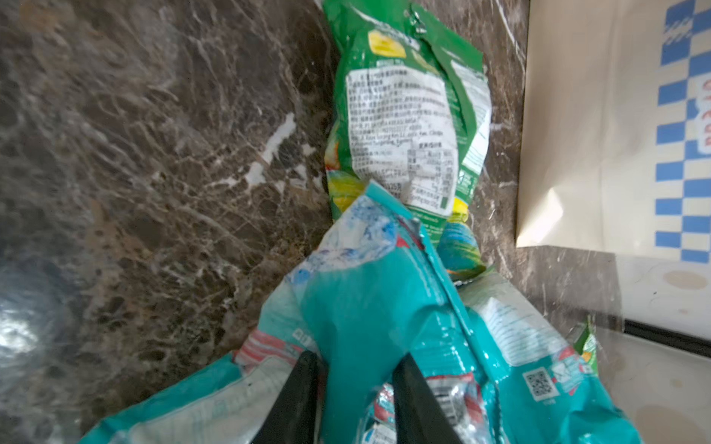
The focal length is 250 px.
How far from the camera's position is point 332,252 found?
0.086 metres

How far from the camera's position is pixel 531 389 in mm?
126

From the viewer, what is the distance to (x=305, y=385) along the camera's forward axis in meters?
0.075

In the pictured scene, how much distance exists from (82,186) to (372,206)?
97mm

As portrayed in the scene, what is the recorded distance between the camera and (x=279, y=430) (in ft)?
0.198

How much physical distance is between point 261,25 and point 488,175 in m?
0.204

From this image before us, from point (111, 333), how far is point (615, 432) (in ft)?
0.693

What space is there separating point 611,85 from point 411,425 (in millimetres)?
252

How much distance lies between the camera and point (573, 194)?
0.212 m

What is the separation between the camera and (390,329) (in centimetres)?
7.6

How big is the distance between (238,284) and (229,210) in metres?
0.031

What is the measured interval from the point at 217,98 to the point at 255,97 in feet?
0.052

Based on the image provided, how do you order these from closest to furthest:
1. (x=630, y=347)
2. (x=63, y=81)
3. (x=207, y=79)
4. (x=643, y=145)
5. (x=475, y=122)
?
1. (x=63, y=81)
2. (x=207, y=79)
3. (x=475, y=122)
4. (x=643, y=145)
5. (x=630, y=347)

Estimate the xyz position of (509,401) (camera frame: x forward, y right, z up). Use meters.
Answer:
(0.129, 0.078, -0.085)

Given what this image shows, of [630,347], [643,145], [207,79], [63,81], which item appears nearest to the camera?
[63,81]

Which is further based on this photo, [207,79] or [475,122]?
[475,122]

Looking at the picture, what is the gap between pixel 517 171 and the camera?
0.258m

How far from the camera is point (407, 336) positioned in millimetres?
76

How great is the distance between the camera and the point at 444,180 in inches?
4.45

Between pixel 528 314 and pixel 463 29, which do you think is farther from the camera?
pixel 463 29

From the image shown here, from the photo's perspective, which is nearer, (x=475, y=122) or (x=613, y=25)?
(x=475, y=122)

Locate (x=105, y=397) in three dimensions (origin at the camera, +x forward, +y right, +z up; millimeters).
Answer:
(89, -88, -58)

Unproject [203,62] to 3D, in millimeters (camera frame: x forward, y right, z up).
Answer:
(100, -61, 60)
